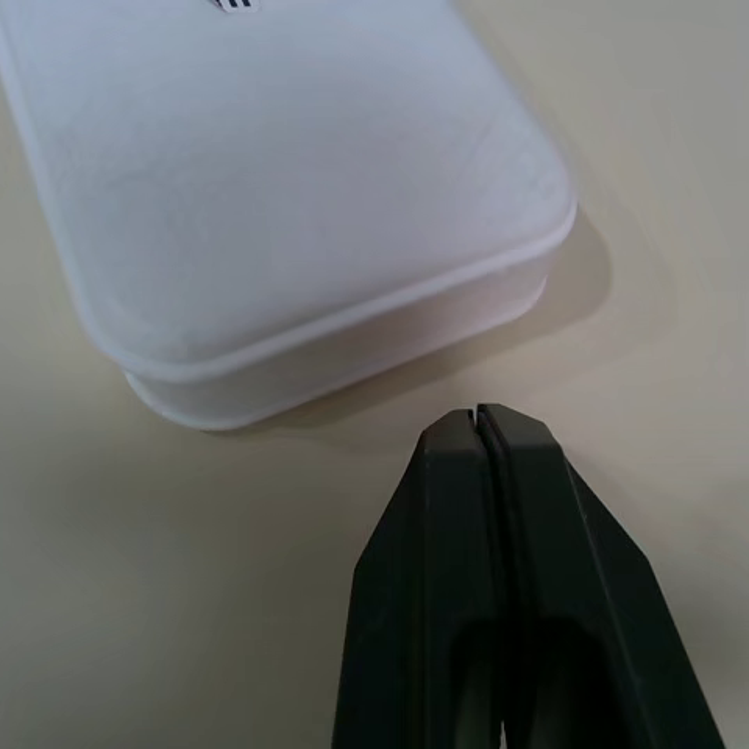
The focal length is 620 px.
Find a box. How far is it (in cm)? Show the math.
Location: (283, 188)
Endpoints: (52, 233), (506, 80)
Size in the image = √((506 - 52)² + (233 - 80)²) = 479 px
True size ≈ 7.6 cm
Distance from the camera = focal length · true size / size in the image = 620 · 7.6 / 479 = 9.8 cm
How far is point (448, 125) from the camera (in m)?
0.100
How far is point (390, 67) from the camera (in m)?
0.104
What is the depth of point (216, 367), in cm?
8.2
